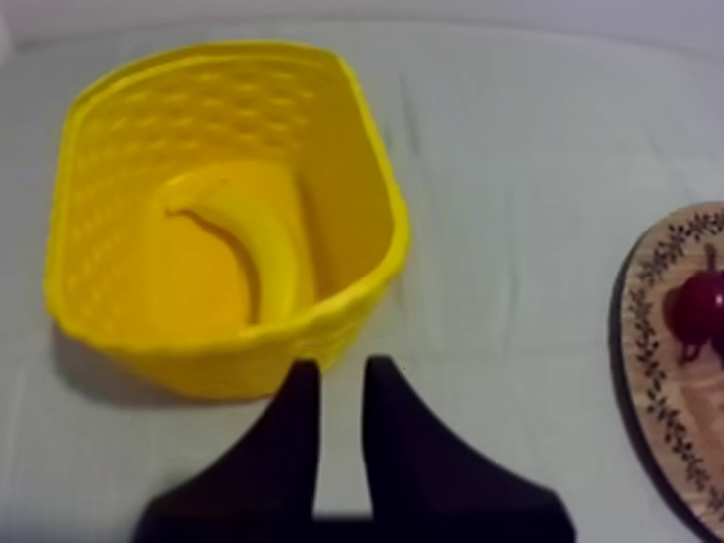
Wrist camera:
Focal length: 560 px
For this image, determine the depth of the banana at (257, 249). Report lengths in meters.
0.390
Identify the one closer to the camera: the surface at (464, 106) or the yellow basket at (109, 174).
yellow basket at (109, 174)
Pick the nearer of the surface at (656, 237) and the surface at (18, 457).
surface at (18, 457)
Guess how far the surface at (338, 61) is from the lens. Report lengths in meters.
0.351
